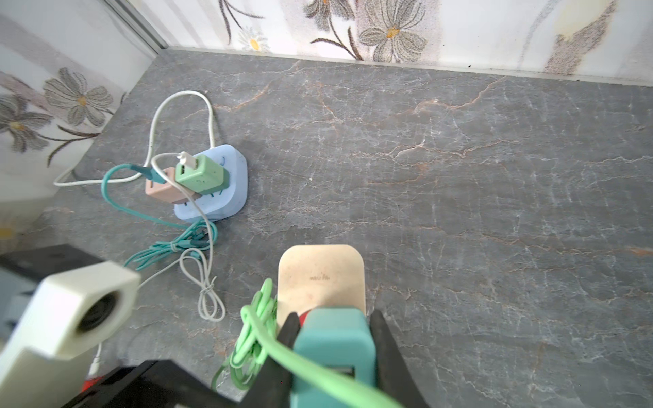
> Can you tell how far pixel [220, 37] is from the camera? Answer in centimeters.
Approximately 48.9 centimeters
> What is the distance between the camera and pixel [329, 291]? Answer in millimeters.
Approximately 117 millimeters
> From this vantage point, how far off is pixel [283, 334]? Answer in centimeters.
Approximately 8.0 centimeters
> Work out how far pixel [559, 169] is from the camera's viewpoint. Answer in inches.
Approximately 9.4 inches
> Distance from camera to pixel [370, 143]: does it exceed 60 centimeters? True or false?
False
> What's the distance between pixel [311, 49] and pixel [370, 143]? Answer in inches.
Approximately 9.2 inches
